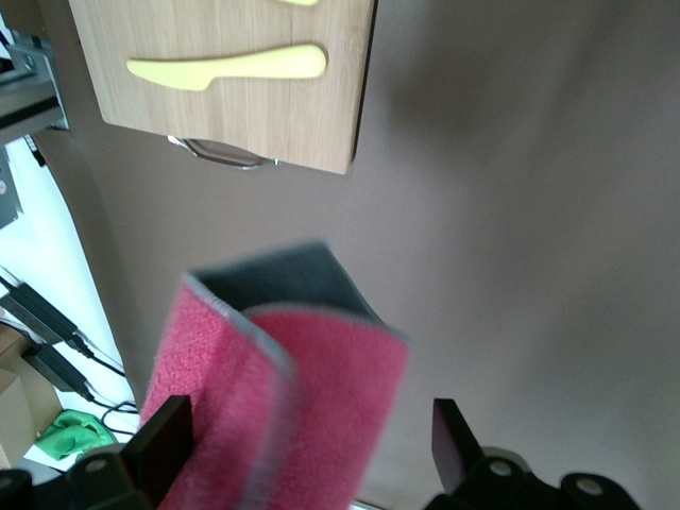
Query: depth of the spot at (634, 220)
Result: Roughly 33.1 centimetres.
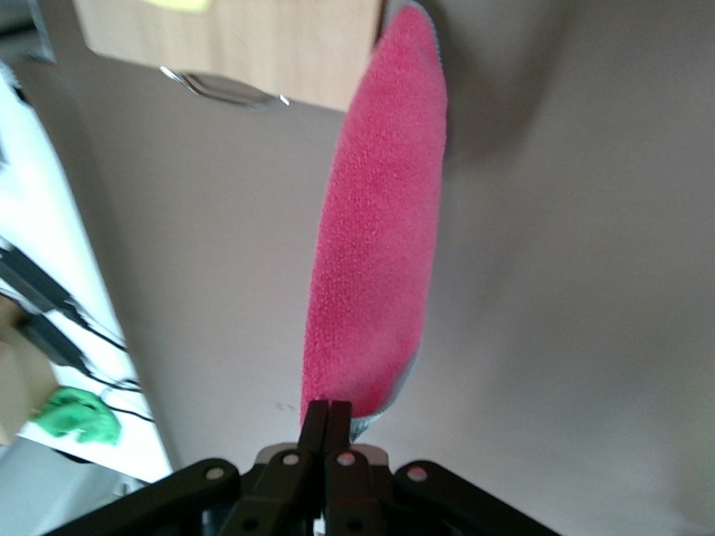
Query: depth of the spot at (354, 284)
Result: Roughly 17.6 centimetres.
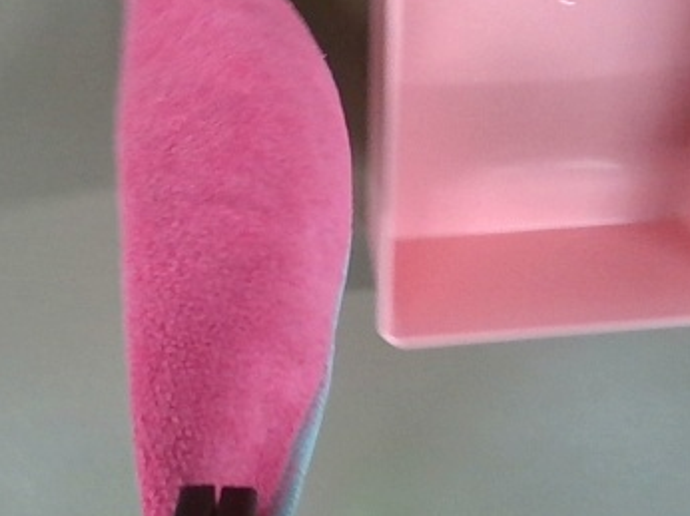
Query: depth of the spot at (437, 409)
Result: Roughly 62.1 centimetres.
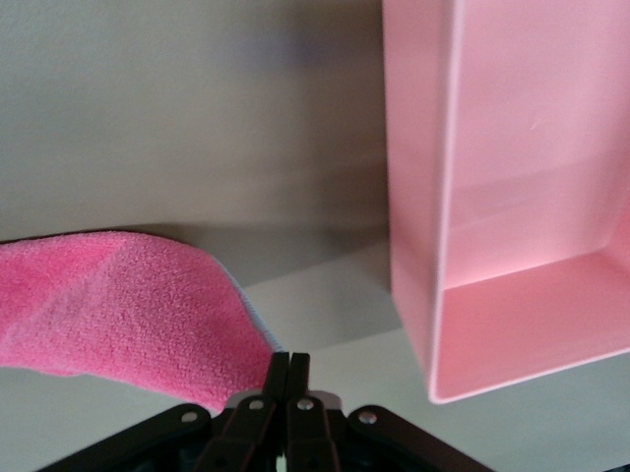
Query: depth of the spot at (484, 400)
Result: Roughly 49.3 centimetres.
